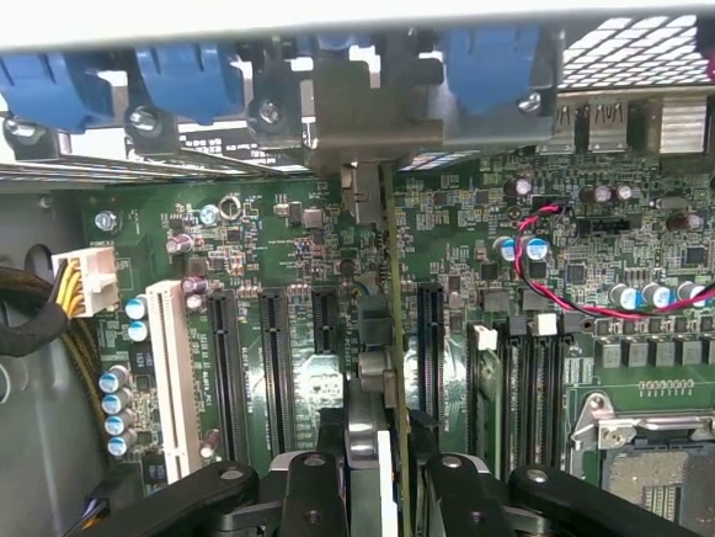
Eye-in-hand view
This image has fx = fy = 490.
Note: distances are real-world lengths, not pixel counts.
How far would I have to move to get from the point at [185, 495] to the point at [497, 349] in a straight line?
about 5 in
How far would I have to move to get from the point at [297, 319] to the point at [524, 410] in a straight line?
about 4 in
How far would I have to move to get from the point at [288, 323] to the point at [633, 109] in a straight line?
about 6 in
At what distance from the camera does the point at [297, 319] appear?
about 8 in
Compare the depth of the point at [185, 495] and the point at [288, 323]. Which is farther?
the point at [288, 323]
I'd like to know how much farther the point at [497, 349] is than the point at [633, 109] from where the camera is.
about 1 in
